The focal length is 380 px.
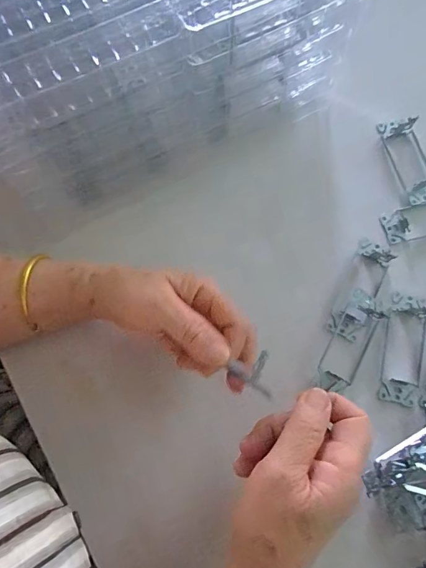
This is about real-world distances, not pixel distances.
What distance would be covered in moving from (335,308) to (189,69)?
245mm

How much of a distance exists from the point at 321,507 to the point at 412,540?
0.146 m

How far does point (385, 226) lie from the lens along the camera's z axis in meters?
0.385

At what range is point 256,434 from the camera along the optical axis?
27.1 cm

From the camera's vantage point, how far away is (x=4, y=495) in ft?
0.734

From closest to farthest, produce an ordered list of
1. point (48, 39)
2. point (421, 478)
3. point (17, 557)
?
point (17, 557) → point (48, 39) → point (421, 478)

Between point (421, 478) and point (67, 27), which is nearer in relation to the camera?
point (67, 27)

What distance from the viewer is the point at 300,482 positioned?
0.735 feet

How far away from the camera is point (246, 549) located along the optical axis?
225 mm

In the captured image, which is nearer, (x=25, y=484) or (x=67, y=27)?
(x=25, y=484)

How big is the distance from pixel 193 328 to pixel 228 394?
0.088m

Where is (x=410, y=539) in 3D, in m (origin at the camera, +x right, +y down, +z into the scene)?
(0.161, 0.209, 0.299)

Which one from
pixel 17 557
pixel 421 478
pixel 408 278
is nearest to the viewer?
pixel 17 557

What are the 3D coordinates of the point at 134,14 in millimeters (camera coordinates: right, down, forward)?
(-58, -198, 282)

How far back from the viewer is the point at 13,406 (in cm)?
39.2

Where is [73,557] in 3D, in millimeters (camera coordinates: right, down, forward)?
(-88, 172, 237)

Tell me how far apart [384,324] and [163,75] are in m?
0.291

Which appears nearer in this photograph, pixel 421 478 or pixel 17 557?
pixel 17 557

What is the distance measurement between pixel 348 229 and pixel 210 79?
193 millimetres

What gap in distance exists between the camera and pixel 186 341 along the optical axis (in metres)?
0.266

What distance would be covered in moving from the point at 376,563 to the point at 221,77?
1.370 feet

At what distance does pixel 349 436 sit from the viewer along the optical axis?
247 millimetres

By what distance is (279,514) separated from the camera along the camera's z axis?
8.61 inches
